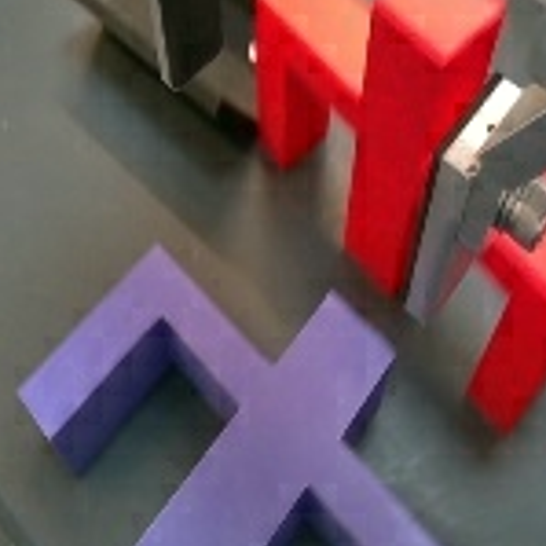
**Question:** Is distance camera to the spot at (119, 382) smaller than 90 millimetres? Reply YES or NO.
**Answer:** NO

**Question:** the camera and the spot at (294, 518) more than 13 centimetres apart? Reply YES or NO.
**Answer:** YES

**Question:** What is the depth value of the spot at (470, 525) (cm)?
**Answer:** 21.0 centimetres

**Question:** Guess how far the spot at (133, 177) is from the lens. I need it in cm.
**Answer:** 28.4 centimetres

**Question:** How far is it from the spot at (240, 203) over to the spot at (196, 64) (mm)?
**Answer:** 102 millimetres

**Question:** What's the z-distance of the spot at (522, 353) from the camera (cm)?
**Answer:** 19.7 centimetres

